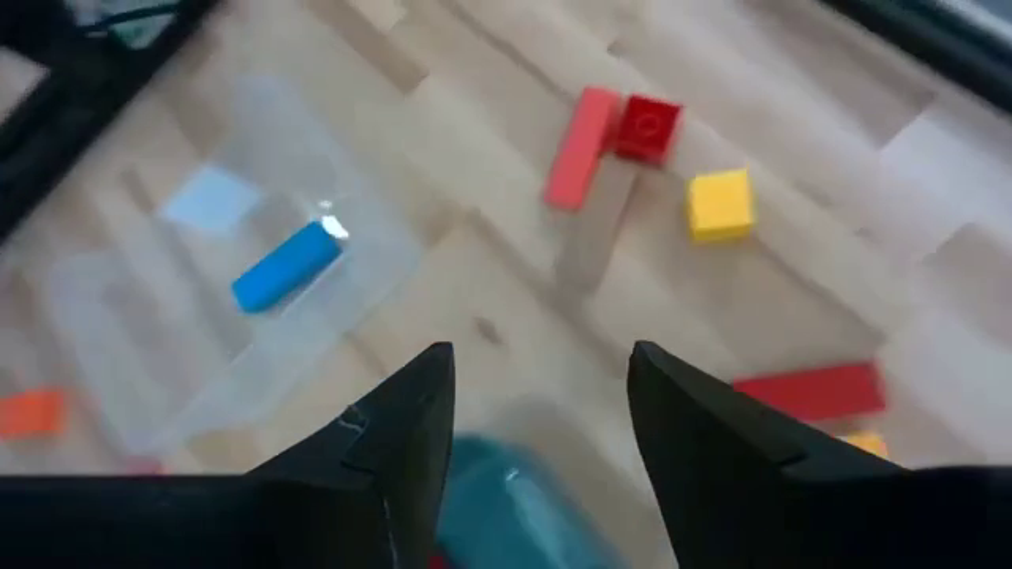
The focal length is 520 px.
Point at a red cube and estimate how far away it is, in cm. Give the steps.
Pixel: (647, 127)
Endpoints: (637, 162), (655, 98)
Size in the image = sqrt((655 - 637)^2 + (162 - 98)^2) = 66 px
Actual size: about 3.7 cm
Distance = focal length * actual size / size in the image = 520 * 3.7 / 66 = 29.2 cm
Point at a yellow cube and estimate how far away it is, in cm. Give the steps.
Pixel: (720, 203)
Endpoints: (715, 171), (723, 241)
Size in the image = sqrt((723 - 715)^2 + (241 - 171)^2) = 70 px
Actual size: about 3.8 cm
Distance = focal length * actual size / size in the image = 520 * 3.8 / 70 = 28.2 cm
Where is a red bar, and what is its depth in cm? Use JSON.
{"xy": [581, 146], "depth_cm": 30.9}
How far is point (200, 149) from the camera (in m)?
0.407
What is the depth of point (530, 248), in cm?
32.1
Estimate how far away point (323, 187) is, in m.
0.370
